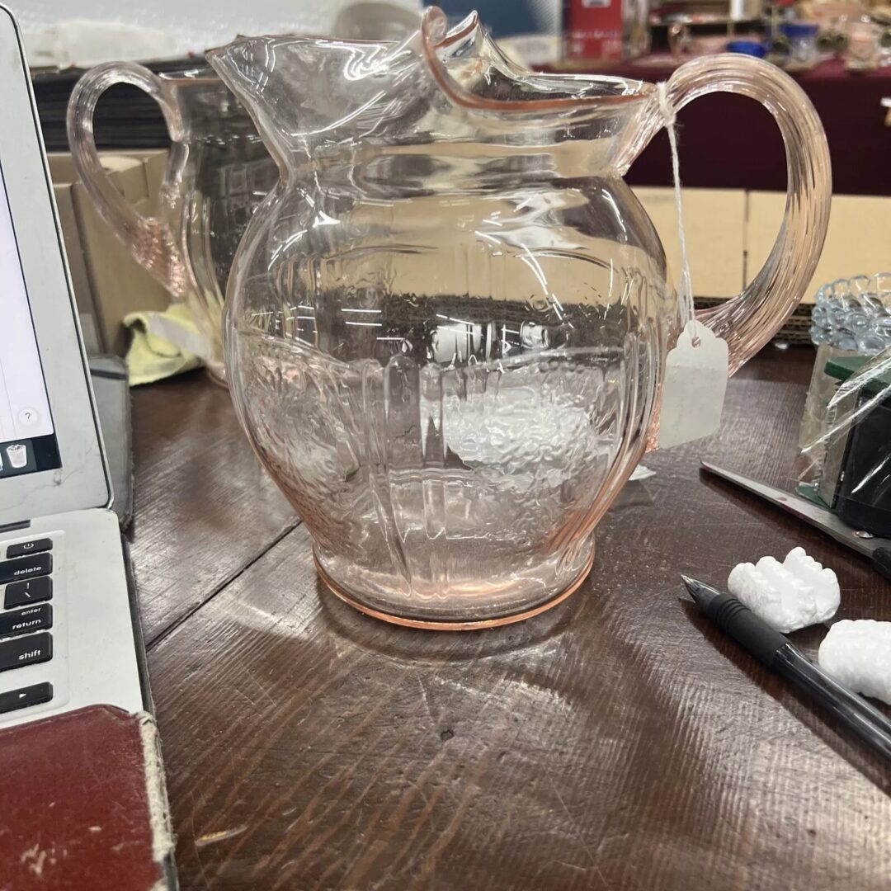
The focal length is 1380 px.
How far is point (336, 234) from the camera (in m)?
0.500
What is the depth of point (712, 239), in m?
0.773
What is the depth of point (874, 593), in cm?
52.8
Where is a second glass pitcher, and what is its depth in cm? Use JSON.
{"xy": [188, 188], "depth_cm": 69.7}
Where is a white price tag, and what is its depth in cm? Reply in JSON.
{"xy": [693, 386], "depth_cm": 52.1}
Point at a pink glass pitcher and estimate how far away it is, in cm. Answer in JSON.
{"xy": [471, 307], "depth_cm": 49.7}
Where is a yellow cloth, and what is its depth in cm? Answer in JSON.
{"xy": [157, 346], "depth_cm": 77.6}
